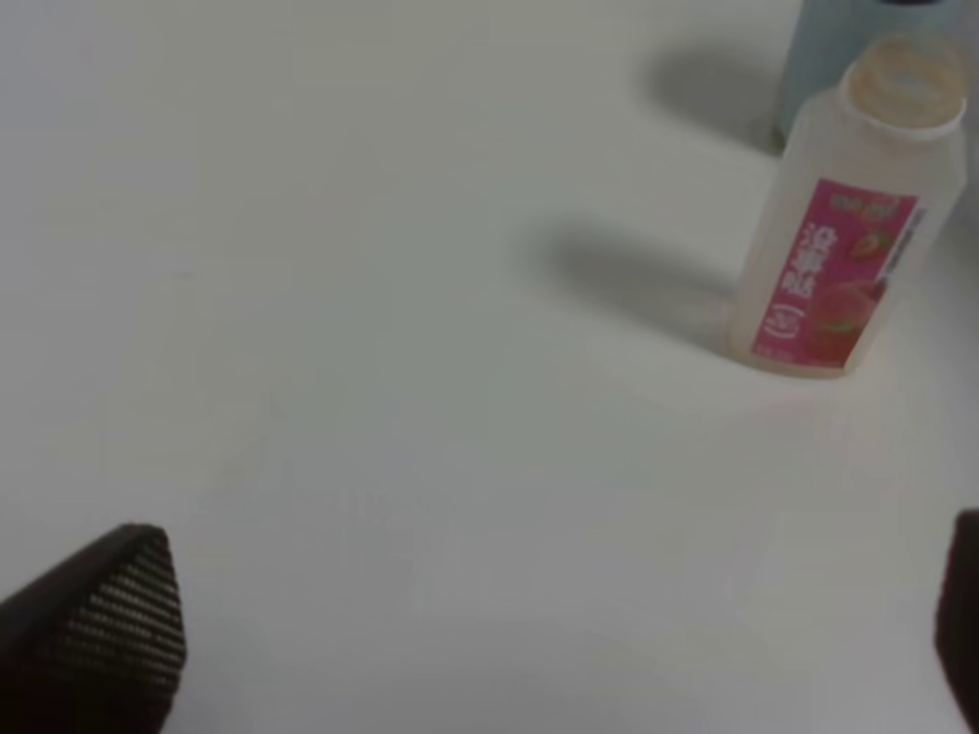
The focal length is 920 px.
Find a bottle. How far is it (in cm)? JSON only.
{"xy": [868, 187], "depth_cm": 31.6}
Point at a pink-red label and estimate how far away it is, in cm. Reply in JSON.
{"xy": [854, 236], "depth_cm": 33.1}
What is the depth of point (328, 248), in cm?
43.2
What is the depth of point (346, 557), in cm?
33.2
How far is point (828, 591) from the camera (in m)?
0.333
